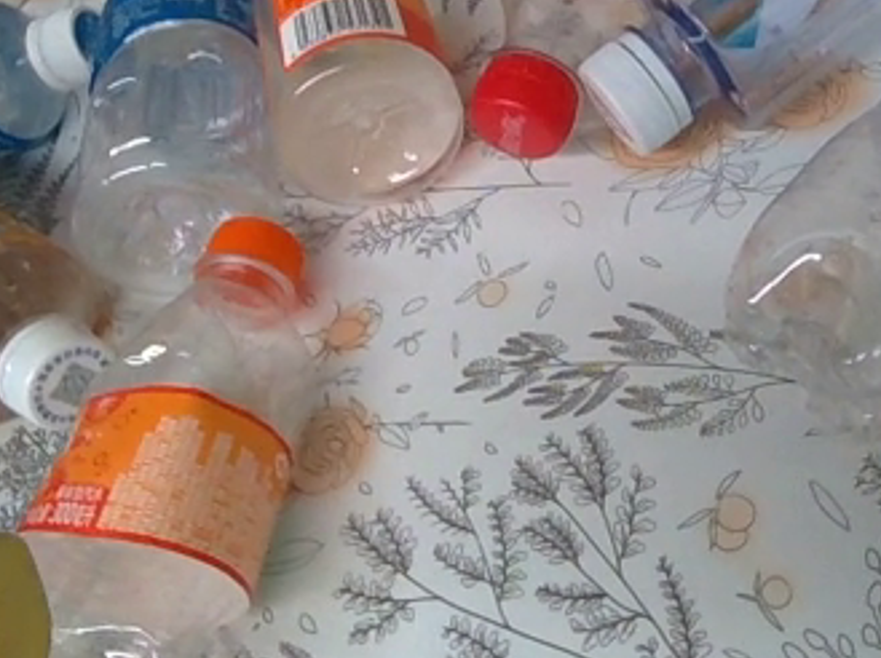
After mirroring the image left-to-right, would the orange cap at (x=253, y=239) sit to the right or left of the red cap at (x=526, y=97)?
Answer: Right
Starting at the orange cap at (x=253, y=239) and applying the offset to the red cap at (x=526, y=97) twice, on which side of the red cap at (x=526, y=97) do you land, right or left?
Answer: Right
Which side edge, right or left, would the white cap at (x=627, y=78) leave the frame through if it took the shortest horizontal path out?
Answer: Right
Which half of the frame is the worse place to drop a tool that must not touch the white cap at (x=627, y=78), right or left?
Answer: Right
